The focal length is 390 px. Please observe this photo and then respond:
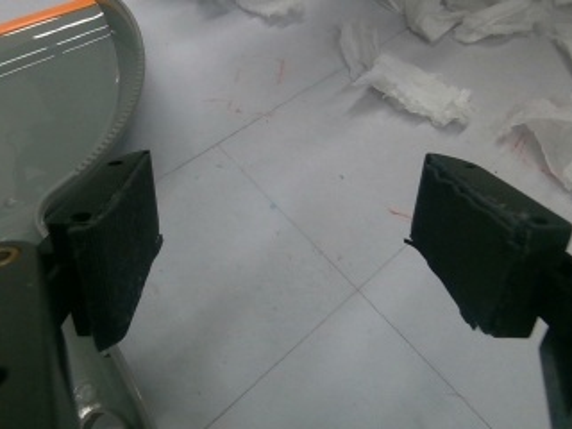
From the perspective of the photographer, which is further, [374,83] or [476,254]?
[374,83]

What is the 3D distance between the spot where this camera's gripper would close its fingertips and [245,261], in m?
0.06

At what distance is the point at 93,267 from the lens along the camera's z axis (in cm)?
7.3

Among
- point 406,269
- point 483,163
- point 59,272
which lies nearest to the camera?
point 59,272

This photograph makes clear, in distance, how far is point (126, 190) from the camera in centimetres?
8.4

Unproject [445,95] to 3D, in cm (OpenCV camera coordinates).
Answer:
(8.5, -6.3, 21.1)

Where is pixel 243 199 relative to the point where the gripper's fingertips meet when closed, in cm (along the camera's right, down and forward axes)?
(-1.7, -0.2, 6.5)

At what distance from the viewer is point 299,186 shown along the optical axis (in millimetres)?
179

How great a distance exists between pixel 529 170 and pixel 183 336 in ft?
0.58

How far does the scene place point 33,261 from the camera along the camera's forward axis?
69 mm

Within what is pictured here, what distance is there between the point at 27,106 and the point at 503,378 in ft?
0.79

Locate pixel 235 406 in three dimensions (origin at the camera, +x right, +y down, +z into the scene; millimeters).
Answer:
(-18, 67, 133)

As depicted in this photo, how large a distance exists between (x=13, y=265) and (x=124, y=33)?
0.17 metres

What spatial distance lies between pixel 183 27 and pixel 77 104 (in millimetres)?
78

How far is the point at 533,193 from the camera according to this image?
0.615 feet

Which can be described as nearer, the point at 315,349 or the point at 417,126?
the point at 315,349

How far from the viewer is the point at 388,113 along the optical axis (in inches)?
8.07

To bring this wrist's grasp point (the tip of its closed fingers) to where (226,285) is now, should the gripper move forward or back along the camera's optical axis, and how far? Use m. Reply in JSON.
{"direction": "forward", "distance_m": 0.046}

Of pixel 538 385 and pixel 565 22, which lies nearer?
pixel 538 385

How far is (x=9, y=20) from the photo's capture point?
0.697ft

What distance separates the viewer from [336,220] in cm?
17.2

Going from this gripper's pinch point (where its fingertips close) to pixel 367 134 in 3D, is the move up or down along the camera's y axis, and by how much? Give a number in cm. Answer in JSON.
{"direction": "up", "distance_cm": 3.5}

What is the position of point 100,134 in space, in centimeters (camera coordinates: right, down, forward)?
(-8.8, -3.8, 17.9)

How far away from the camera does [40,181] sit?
0.17m

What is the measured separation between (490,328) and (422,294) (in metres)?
0.08

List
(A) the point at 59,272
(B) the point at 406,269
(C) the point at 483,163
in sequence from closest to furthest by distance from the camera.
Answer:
(A) the point at 59,272
(B) the point at 406,269
(C) the point at 483,163

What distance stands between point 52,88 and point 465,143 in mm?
211
